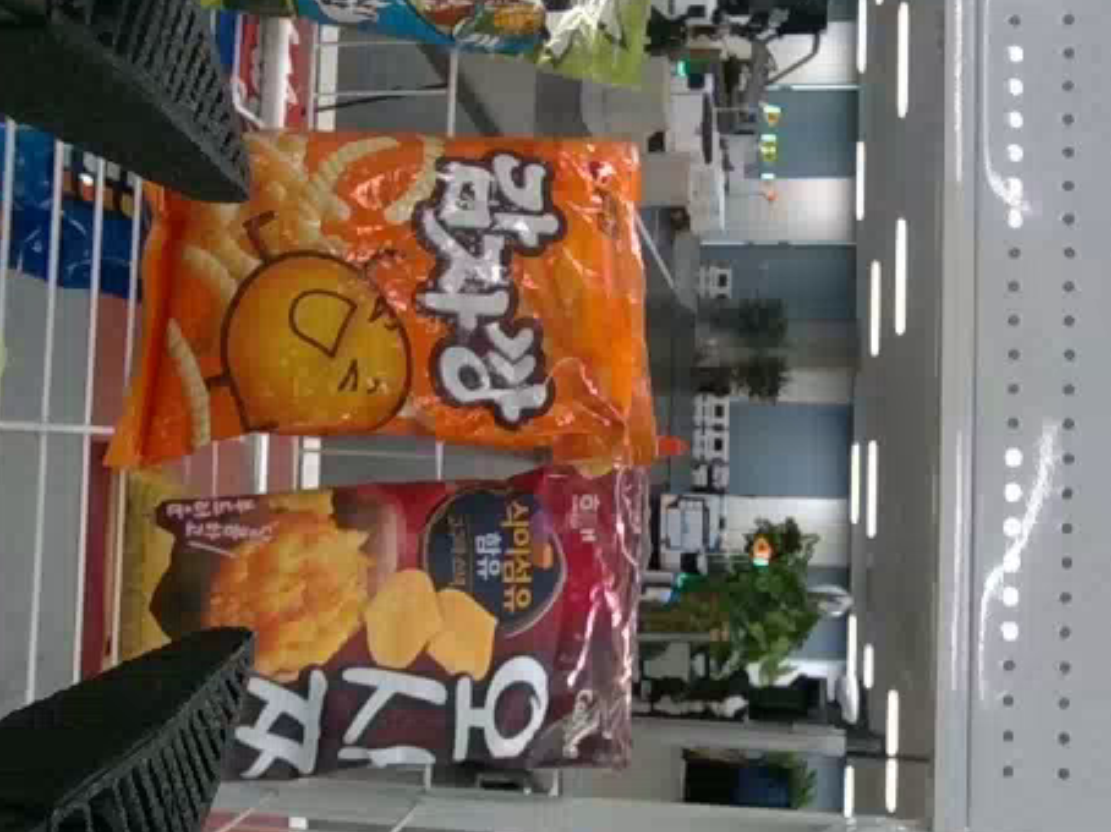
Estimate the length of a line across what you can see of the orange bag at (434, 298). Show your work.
Physical span ≈ 21.3 cm
Opposite edges: (144, 300), (641, 297)
Span in pixels = √((641 − 144)² + (300 − 297)²) = 497 px
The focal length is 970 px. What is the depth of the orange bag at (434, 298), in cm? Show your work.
Depth = focal length × physical span ÷ span in pixels = 970 × 21.3 ÷ 497 = 41.6 cm
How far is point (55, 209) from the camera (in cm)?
47.3
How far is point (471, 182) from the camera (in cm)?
43.0
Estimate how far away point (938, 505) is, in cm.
44.9
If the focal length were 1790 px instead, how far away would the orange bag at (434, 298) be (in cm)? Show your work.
Depth = focal length × physical span ÷ span in pixels = 1790 × 21.3 ÷ 497 = 76.7 cm
